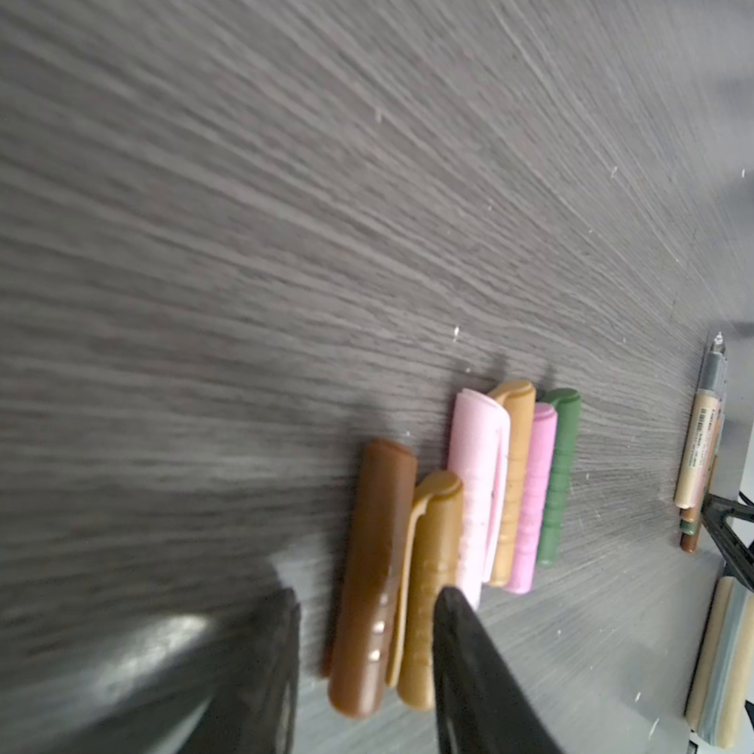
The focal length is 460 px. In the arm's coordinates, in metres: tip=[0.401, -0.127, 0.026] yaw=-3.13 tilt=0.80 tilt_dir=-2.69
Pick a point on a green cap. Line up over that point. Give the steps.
Green cap: at (563, 397)
Going straight down, the gripper lands at: (318, 589)
Gap right in the picture ~ 0.101 m
Gap up in the picture ~ 0.026 m
Picture right, in the arm's axes = (cos(yaw), sin(yaw)) = (cos(-3.13), sin(-3.13)) = (-1.000, -0.012)
Picture up, in the arm's axes = (-sin(yaw), cos(yaw)) = (0.012, -1.000)
Move = gap right * picture right + gap up * picture up = 0.101 * (-1.000, -0.012) + 0.026 * (0.012, -1.000) = (-0.101, -0.027) m
Target = tip + move = (0.401, -0.127) + (-0.101, -0.027) = (0.300, -0.154) m
Distance to move = sqrt((-0.101)**2 + (-0.027)**2) = 0.105 m
Lined up before moving (within 0.02 m)? 0.105 >= 0.02, so no
